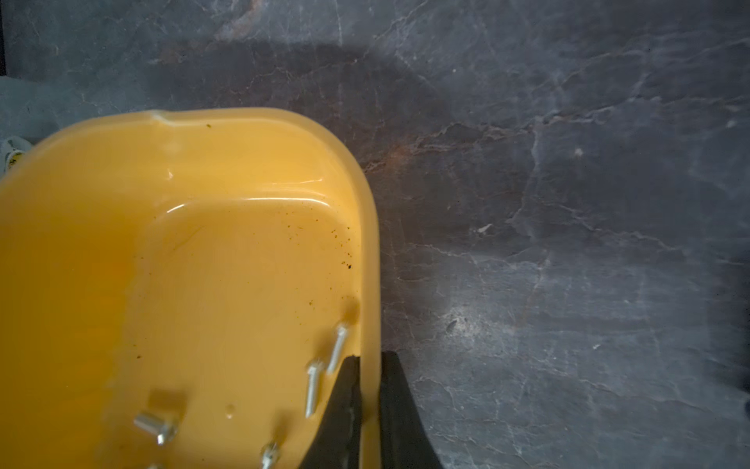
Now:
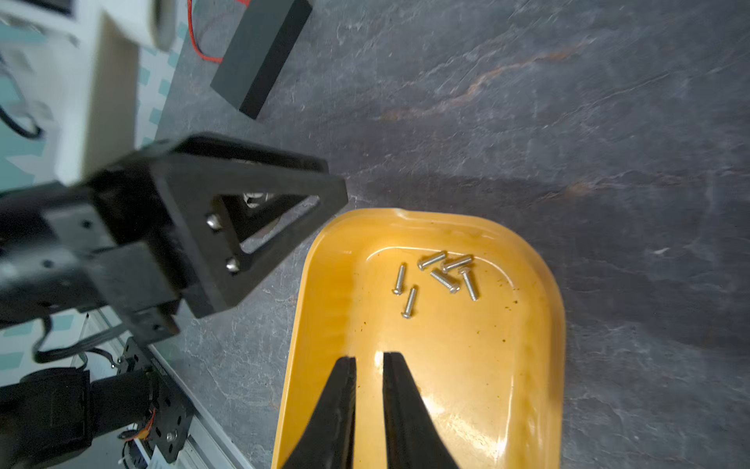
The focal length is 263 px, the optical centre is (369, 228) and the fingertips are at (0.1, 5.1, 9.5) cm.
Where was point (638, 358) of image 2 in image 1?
[463, 341]
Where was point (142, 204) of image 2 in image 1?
out of view
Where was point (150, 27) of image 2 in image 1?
out of view
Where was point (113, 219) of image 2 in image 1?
out of view
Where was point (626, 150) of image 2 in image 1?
[449, 93]
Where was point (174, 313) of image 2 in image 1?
out of view
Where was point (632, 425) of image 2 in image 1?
[459, 398]
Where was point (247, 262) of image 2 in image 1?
out of view
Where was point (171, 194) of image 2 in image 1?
out of view
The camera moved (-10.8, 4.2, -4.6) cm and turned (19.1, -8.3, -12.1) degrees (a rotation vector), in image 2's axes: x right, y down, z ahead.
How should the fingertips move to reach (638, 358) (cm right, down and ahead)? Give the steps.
In image 1: (463, 341)
Lens distortion: small
Without the rotation = (463, 341) rotated by (-19.1, 8.3, 12.1) degrees = (495, 513)
Disparity in y = 513 − 358 = 155 px
Pixels from centre = 513 − 228 = 285 px
Depth = (focal length × move down − pixels from centre × move ahead) / disparity = (263 × 4.2 − 285 × (-4.6)) / 155 = (1104.6 − (-1311)) / 155 = 2415.6 / 155 = 15.6 cm
Right of the camera ≈ 16.0 cm
Down from the camera ≈ 7.2 cm
From the fingertips = (right, down, depth) − fingertips = (16.0, 7.2, 15.6) − (0.1, 5.1, 9.5) = (15.9, 2.1, 6.1) cm
Between the fingers? no
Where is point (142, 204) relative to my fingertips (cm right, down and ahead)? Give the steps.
In image 1: out of view, so can't triangulate
Depth by eye ≈ 10.3 cm
Right of the camera = (x − centre x) × depth / focal length = (142 − 369) × 10.3 / 263 = -8.9 cm
Down from the camera = (y − centre y) × depth / focal length = (204 − 228) × 10.3 / 263 = -0.9 cm
From the fingertips = (right, down, depth) − fingertips = (-8.9, -0.9, 10.3) − (0.1, 5.1, 9.5) = (-9.0, -6.0, 0.8) cm
Between the fingers? no
